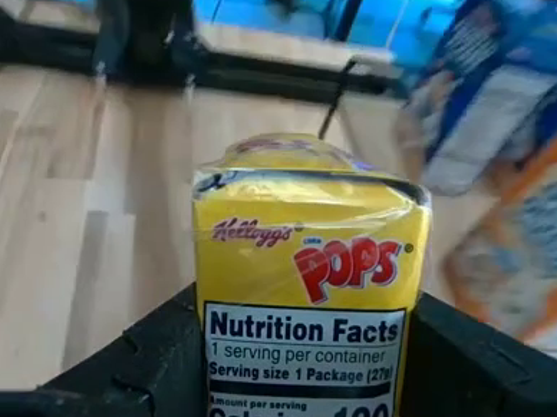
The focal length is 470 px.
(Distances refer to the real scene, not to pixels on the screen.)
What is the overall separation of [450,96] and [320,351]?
0.261 meters

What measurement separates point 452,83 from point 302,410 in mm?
268

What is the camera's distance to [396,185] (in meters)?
0.082

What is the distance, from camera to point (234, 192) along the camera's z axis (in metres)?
0.078

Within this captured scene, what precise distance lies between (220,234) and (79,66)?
1.847 feet

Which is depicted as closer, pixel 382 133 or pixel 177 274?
pixel 382 133

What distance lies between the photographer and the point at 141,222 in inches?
17.19

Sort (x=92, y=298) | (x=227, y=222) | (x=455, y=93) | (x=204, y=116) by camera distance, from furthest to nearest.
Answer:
(x=204, y=116) > (x=92, y=298) > (x=455, y=93) > (x=227, y=222)

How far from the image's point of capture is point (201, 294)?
80 mm

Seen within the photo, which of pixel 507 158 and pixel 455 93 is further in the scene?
pixel 507 158

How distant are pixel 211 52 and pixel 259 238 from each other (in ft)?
1.974

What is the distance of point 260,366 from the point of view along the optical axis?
0.081m

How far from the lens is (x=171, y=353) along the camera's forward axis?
68mm

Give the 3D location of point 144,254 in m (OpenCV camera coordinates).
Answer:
(-0.121, 0.042, 0.414)

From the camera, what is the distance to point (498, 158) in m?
0.352

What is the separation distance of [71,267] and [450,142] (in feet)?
1.021

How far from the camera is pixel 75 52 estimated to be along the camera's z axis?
556 mm

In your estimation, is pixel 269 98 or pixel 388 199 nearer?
pixel 388 199

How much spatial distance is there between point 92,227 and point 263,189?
1.244ft

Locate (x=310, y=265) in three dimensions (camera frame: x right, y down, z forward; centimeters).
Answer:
(0.5, 1.0, 7.9)

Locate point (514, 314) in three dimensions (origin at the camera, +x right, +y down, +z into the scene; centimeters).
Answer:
(11.2, 5.1, 22.4)

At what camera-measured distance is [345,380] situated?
0.270ft

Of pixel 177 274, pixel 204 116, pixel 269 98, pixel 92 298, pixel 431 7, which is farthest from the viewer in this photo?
pixel 431 7
